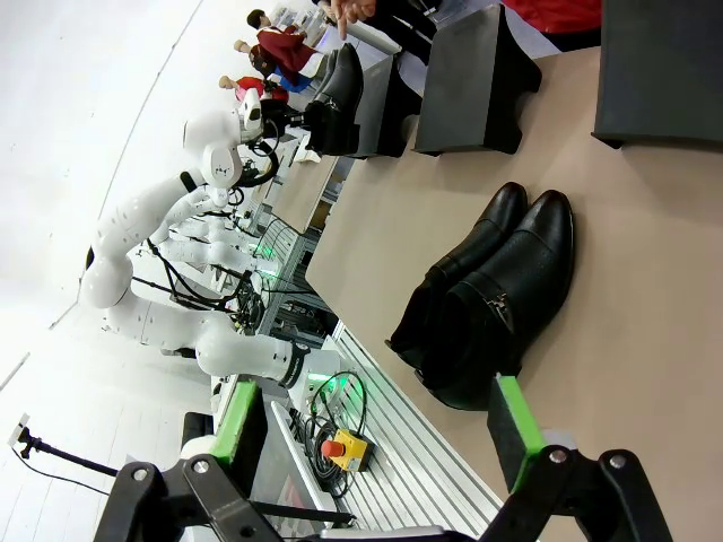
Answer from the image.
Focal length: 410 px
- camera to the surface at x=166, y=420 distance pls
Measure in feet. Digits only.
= 9.9
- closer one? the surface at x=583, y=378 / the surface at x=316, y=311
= surface at x=583, y=378
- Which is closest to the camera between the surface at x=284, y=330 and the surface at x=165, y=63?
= surface at x=284, y=330
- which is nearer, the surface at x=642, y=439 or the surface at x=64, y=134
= surface at x=642, y=439
